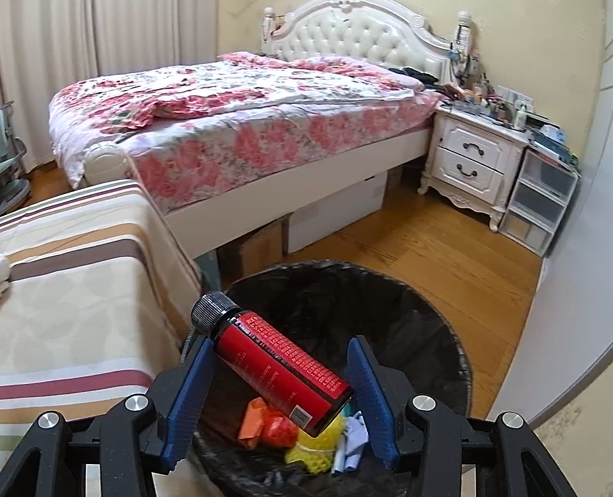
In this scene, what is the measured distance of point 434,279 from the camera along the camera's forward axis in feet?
3.883

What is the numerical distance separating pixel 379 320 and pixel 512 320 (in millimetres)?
991

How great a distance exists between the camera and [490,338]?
943 millimetres

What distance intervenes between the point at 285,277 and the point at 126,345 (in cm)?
19.9

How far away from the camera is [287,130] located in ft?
2.802

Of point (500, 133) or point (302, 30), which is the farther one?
point (302, 30)

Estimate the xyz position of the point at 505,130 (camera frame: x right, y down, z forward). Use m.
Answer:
(1.003, -0.597, 1.255)

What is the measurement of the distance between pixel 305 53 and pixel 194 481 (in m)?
2.718

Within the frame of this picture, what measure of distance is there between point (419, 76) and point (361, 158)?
33.00 inches

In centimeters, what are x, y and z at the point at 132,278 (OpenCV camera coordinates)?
(-14.4, 2.4, 23.0)

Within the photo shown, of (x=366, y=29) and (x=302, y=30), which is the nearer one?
(x=366, y=29)

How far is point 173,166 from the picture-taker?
0.649m

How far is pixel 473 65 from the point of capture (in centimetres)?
147.1

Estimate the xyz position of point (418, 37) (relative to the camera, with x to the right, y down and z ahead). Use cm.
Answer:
(75.4, -137.5, 160.2)

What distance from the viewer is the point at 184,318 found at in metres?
0.401

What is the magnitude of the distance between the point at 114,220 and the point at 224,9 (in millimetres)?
3298

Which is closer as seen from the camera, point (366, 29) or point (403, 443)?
point (403, 443)

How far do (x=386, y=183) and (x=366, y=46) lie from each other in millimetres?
1107

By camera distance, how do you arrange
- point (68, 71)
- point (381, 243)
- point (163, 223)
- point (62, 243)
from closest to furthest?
point (62, 243) → point (163, 223) → point (381, 243) → point (68, 71)

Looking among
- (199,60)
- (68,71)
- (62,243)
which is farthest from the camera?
(199,60)

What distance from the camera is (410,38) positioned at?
1643 millimetres

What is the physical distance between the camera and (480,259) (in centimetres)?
130.5

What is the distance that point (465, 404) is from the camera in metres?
0.219
